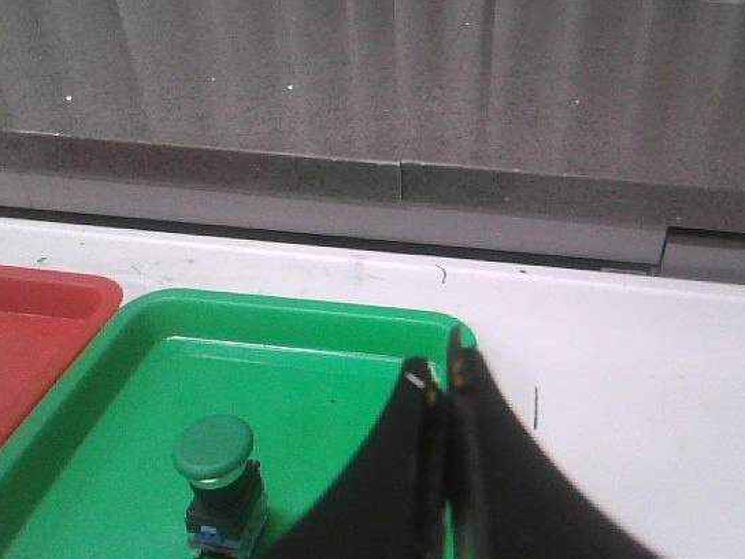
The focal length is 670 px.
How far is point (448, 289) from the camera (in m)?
0.561
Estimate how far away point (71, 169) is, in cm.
60.7
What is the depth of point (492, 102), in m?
0.668
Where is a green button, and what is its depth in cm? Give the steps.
Pixel: (214, 447)
Opposite edges: (174, 447), (252, 447)
Size in pixels = 252 − 174 = 78 px
Physical size ≈ 3.6 cm
Distance from the camera = focal length × physical size / size in pixels = 670 × 3.6 / 78 = 30.9 cm
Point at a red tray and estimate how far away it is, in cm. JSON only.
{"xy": [49, 313], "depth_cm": 52.1}
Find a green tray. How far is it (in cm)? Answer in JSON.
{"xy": [93, 492], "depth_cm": 38.8}
